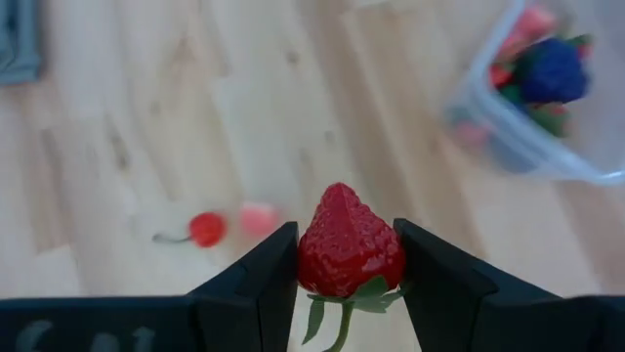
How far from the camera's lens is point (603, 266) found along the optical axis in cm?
27.5

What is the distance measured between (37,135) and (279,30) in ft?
0.685

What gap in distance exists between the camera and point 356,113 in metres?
0.271

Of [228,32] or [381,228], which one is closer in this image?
[381,228]

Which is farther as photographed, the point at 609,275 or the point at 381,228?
the point at 609,275

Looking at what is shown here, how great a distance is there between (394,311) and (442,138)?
15.1 cm

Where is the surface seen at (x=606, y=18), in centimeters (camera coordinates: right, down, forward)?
(28.8, -15.9, 31.1)

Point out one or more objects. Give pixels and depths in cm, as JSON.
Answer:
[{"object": "red cherry", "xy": [207, 227], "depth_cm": 23.0}, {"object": "red strawberry", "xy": [349, 248], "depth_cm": 8.2}]

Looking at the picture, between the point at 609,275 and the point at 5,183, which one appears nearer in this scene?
the point at 5,183

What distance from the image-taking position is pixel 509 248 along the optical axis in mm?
268

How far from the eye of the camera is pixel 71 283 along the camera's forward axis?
229 mm

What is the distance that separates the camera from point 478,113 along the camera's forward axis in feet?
0.689

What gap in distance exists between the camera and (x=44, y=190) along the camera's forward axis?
23.6 cm

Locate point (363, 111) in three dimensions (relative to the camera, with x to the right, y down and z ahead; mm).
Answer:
(41, -58, 272)

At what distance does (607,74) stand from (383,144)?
237 millimetres

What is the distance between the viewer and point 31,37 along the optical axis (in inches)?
9.46

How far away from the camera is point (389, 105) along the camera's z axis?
275 mm

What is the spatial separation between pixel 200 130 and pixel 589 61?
14.45 inches
